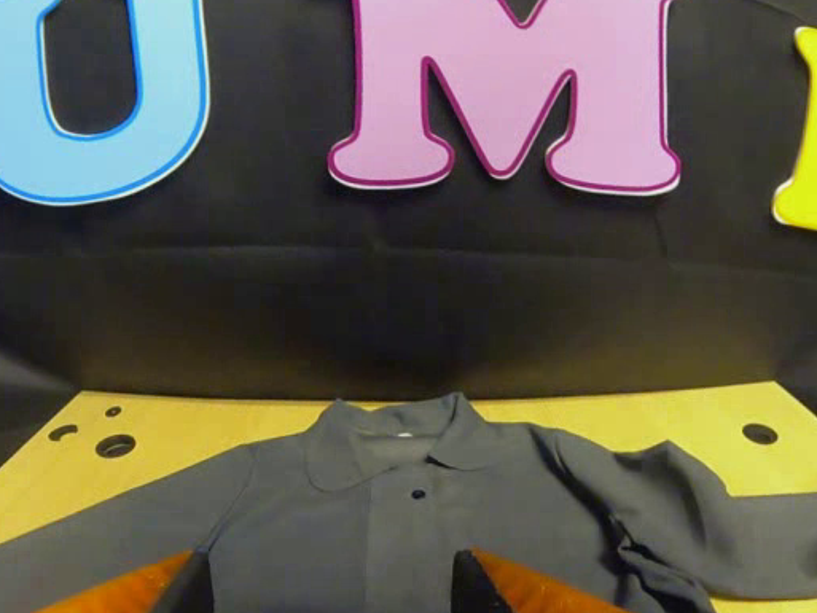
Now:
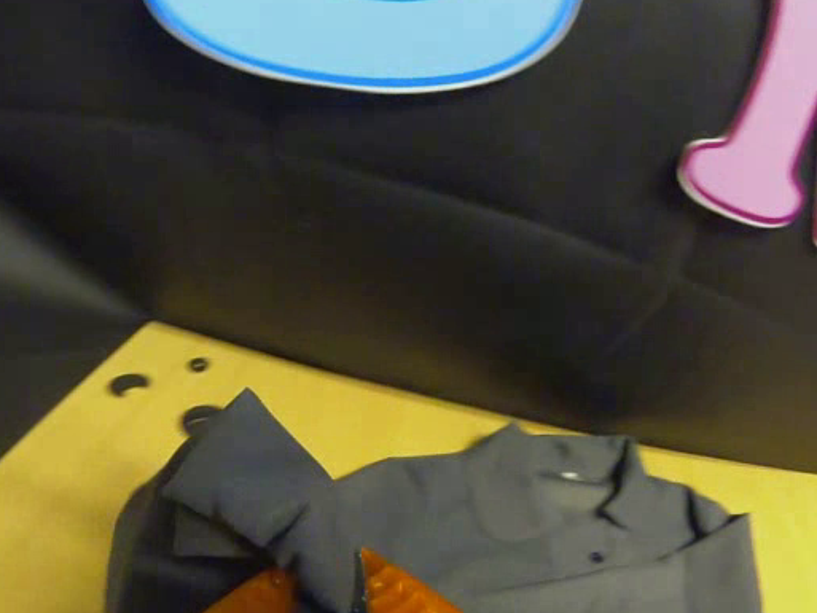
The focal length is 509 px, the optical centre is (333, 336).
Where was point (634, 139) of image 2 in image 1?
[295, 161]
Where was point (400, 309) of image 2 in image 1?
[213, 334]
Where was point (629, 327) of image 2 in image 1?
[381, 298]
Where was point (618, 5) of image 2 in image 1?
[237, 77]
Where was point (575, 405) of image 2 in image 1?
[391, 376]
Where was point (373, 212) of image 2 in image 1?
[160, 271]
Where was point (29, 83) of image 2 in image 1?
out of view
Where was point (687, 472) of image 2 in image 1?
[543, 413]
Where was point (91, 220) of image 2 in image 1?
[11, 322]
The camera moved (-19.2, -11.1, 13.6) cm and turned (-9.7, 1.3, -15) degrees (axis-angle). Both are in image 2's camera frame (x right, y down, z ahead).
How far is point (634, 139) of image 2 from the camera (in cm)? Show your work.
Same point in image 1: (295, 161)
Lens distortion: too large to triangulate
Depth by eye ≈ 27.3 cm
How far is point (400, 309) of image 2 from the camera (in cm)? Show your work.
Same point in image 1: (213, 334)
Lens distortion: small
With the camera's turn undone = (213, 334) rotated by (9.7, -1.3, 15) degrees = (214, 214)
Disparity in x = 214 - 400 = -186 px
Pixels from centre = 214 - 333 = -119 px
Depth = (focal length · move right - pixels from centre · move ahead) / disparity = (509 · (-19.2) - (-119) · 13.6) / (-186) = (-9772.8 - (-1618.4)) / (-186) = -8154.4 / (-186) = 43.8 cm
